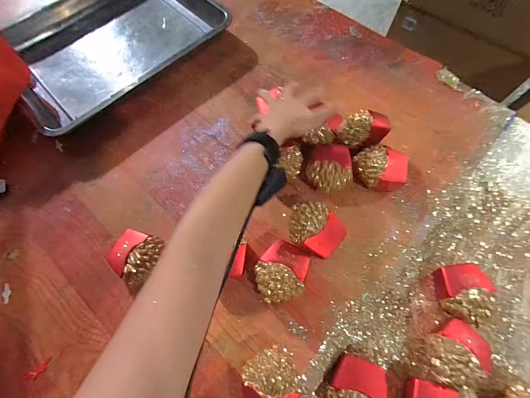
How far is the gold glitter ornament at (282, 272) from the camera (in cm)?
40.3
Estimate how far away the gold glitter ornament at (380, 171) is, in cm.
46.8
